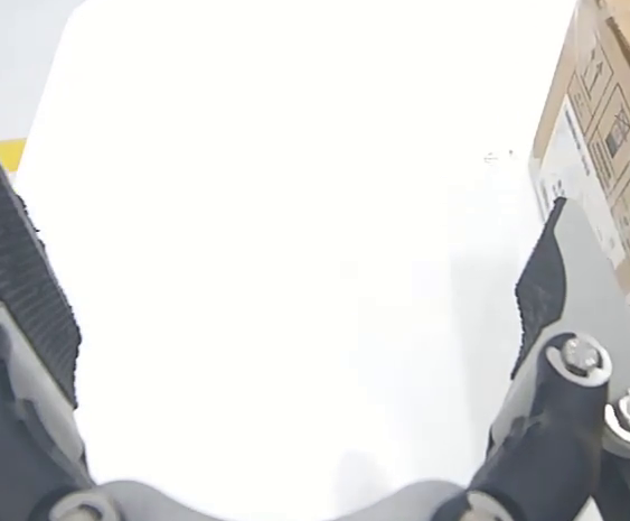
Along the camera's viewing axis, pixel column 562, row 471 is 3.0 inches out.
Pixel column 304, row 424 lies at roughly 13.5 inches from the camera.
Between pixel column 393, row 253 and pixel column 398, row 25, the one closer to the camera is pixel column 393, row 253.
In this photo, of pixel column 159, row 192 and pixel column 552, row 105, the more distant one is pixel column 159, row 192.
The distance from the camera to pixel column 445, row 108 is 16.7 inches.
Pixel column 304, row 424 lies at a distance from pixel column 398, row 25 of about 13.6 inches.
